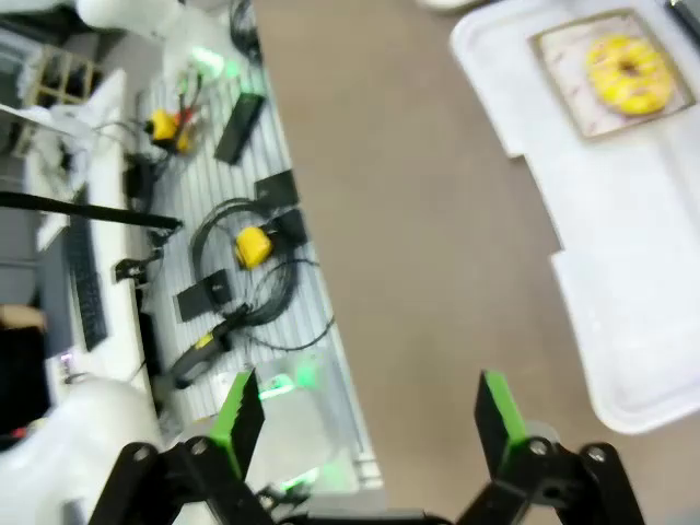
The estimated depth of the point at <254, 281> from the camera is 68 cm.
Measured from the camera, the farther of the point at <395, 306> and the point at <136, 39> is the point at <136, 39>.
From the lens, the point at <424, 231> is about 41 cm away.
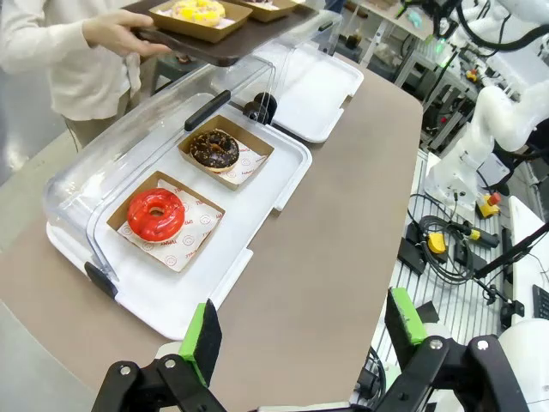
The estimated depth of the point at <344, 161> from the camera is 69 cm.
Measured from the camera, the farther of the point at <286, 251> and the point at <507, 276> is the point at <507, 276>.
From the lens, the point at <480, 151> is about 81 cm away.
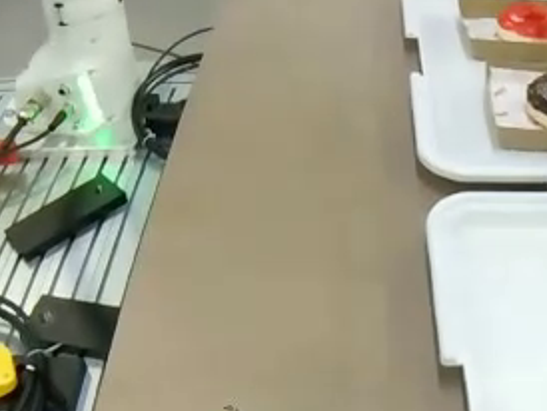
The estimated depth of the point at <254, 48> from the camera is 88 cm.
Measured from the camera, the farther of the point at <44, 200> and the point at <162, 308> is the point at <44, 200>.
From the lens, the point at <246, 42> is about 89 cm away.
